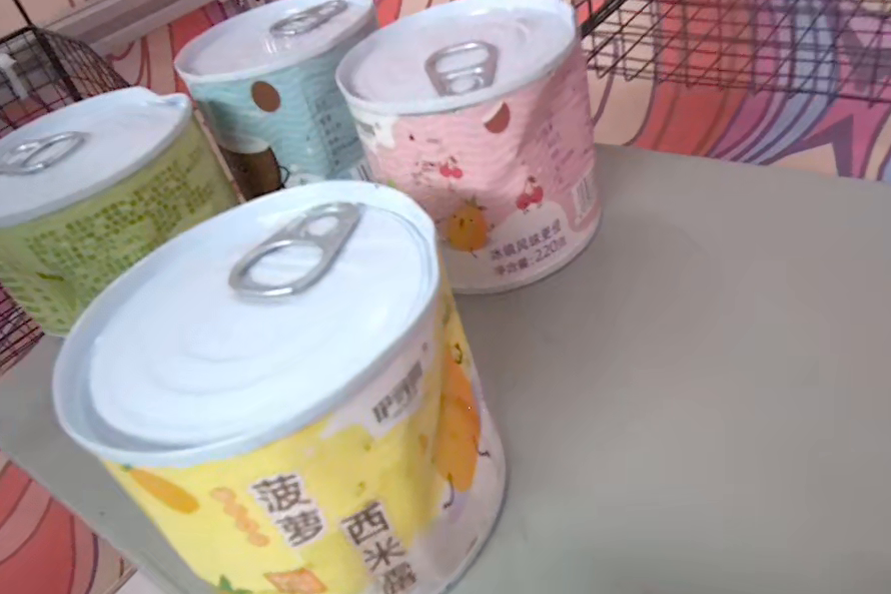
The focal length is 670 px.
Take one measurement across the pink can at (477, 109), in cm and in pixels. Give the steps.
Real span ≈ 9.2 cm
Opposite edges: (440, 5), (537, 278)
Span in pixels = sqrt((537 - 440)^2 + (278 - 5)^2) = 290 px
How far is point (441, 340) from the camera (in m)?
0.130
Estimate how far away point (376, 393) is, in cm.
11.5
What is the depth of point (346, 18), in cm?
24.5
